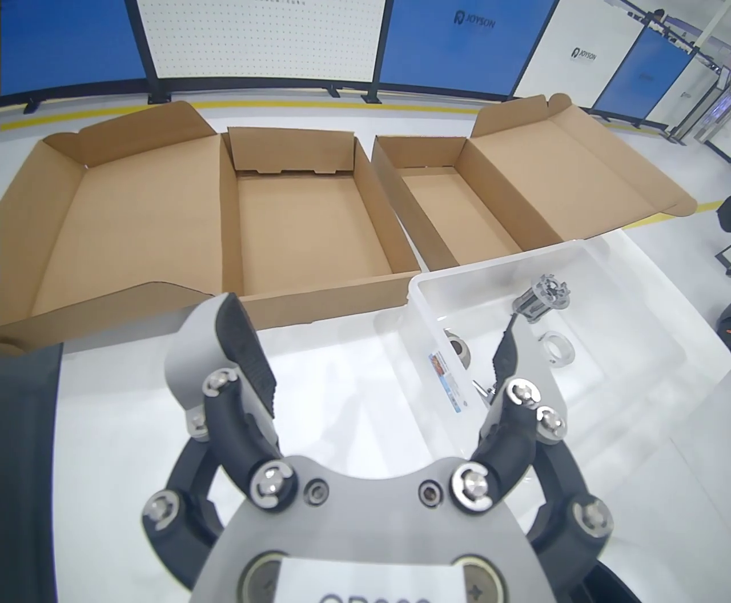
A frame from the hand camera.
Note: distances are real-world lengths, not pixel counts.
line length pixel <338, 438> to pixel <404, 284>: 18.0 cm.
true distance pixel <216, 75> to pixel <610, 340>: 138.8 cm.
farthest of pixel <447, 27> and pixel <140, 566>: Pixel <447, 27>.
true distance pixel <97, 44> to pixel <447, 27>: 146.0 cm.
camera depth of pixel <338, 438>: 26.9 cm.
pixel <404, 284> range from camera: 31.9 cm.
